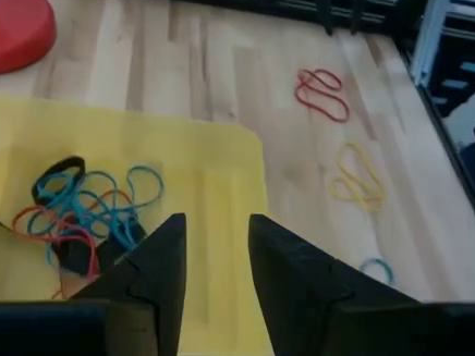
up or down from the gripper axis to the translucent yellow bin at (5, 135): down
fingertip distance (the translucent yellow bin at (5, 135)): 0.29 m
